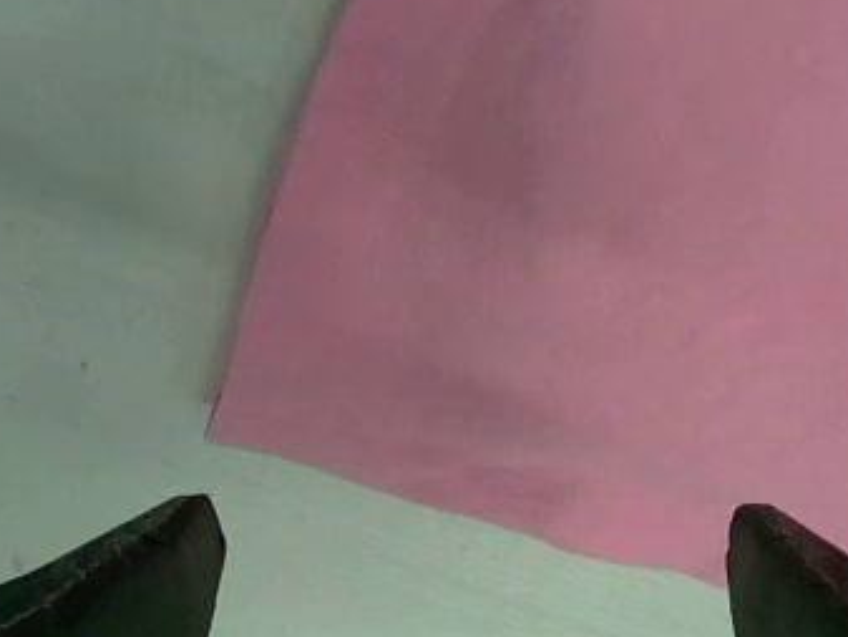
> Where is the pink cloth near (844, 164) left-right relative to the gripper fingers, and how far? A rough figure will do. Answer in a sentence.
Laterally, the pink cloth lies away from the gripper tips by 7 cm right.
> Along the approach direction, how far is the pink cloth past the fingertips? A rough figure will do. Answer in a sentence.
Along the tool axis, the pink cloth sits beyond the tool tip by 7 cm.
